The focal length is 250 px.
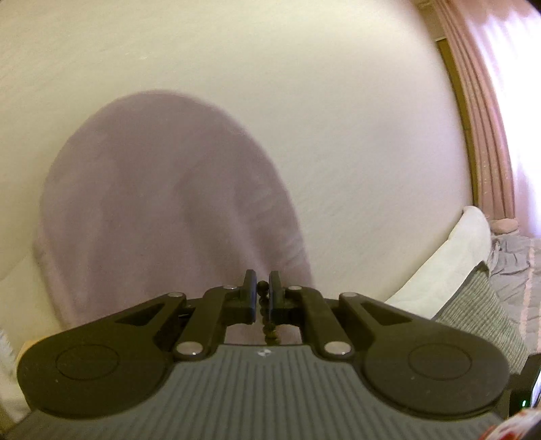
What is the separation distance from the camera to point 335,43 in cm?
60.5

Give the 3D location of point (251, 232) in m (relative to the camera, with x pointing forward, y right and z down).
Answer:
(0.395, -0.022, 0.028)

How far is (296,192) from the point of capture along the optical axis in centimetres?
51.1

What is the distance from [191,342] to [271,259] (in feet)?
1.17

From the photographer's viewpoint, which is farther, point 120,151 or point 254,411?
point 120,151

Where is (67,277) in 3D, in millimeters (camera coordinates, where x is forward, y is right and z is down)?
(237, -249, 80)

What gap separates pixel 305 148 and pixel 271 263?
0.26 m

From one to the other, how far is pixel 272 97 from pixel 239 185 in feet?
0.72

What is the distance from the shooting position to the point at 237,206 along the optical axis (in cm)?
38.3

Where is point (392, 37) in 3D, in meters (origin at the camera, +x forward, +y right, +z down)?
(0.874, 0.616, -0.855)

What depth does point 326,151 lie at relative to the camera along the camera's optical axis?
564 millimetres

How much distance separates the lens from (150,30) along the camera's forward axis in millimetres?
328

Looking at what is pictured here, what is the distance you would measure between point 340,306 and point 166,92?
365mm

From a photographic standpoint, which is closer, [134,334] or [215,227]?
[134,334]

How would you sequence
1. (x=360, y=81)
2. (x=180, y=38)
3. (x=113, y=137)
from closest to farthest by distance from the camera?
1. (x=113, y=137)
2. (x=180, y=38)
3. (x=360, y=81)

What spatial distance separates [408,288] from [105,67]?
0.94 m

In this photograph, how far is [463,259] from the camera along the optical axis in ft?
2.62

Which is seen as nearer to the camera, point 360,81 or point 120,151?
point 120,151

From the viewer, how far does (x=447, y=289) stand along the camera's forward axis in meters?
0.63

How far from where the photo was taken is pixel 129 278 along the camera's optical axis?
0.949 ft

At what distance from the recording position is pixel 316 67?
1.811 ft

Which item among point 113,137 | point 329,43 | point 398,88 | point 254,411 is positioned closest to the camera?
point 254,411

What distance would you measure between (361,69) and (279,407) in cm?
86.9
